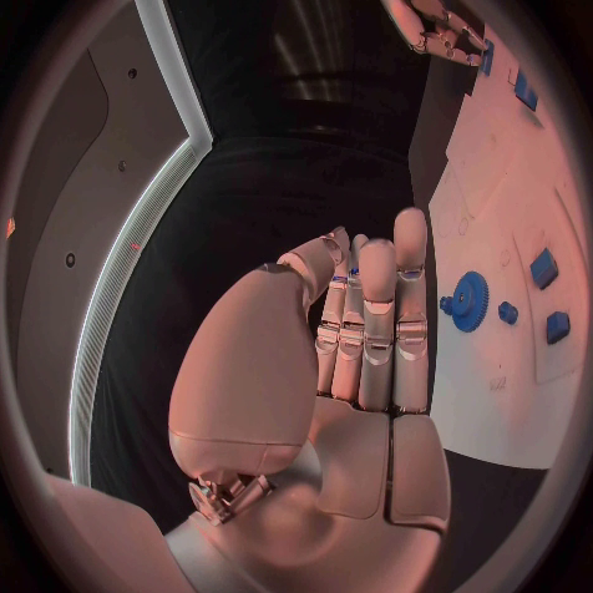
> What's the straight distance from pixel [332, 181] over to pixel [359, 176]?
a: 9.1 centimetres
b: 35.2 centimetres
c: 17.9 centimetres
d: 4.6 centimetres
c
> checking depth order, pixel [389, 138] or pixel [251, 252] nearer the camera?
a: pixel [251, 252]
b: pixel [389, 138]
a
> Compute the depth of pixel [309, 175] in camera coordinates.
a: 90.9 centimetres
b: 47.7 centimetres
a
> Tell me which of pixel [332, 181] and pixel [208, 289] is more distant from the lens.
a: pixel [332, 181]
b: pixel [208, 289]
a
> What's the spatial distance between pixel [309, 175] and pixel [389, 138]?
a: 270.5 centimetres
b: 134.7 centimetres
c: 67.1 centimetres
c
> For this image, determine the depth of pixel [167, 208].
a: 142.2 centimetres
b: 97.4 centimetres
b
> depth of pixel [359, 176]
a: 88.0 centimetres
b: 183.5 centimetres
a
